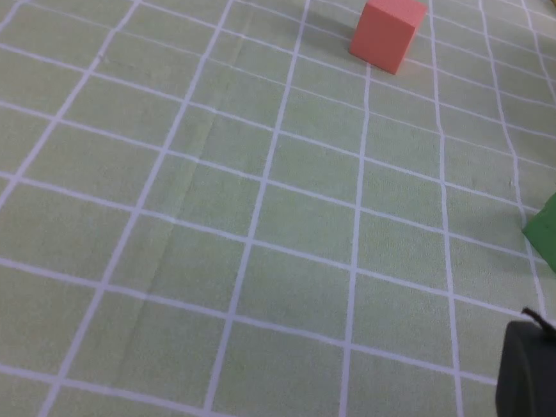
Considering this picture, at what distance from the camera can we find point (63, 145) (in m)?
0.265

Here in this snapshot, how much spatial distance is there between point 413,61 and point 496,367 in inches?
9.15

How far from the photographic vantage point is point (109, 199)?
9.88 inches

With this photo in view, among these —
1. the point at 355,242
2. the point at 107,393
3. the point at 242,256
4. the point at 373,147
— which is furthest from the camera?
the point at 373,147

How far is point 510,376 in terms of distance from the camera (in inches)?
4.11

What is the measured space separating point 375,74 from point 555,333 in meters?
0.291

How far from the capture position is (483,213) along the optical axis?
1.006 ft

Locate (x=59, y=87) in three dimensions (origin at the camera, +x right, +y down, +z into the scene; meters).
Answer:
(-0.104, -0.058, 0.289)

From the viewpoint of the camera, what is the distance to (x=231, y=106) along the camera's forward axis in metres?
0.313

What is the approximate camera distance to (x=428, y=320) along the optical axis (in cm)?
24.8

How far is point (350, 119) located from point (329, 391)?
170 millimetres

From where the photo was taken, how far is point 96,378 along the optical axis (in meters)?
0.198

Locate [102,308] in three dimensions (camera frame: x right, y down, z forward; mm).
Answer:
(-63, 36, 216)

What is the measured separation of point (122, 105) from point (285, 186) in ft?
0.290

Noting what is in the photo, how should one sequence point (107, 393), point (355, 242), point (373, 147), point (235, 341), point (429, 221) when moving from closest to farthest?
point (107, 393)
point (235, 341)
point (355, 242)
point (429, 221)
point (373, 147)

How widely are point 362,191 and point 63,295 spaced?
0.487 ft

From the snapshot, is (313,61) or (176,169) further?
(313,61)

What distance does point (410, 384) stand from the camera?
225 millimetres

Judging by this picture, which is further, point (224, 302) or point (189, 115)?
point (189, 115)

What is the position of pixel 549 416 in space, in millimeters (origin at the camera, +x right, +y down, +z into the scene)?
(40, 31, 81)

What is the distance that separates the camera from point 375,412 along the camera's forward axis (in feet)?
0.699

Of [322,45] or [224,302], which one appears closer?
[224,302]
